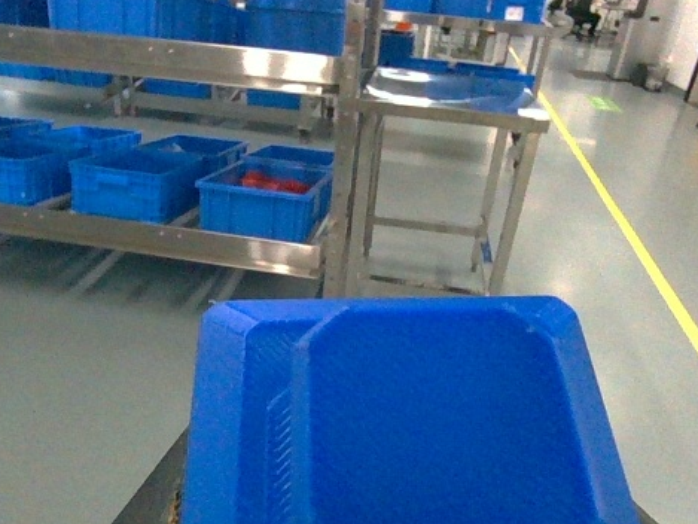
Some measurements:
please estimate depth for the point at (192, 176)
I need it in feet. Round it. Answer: 7
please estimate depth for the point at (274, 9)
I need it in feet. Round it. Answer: 7
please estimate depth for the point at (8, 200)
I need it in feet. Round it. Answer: 6
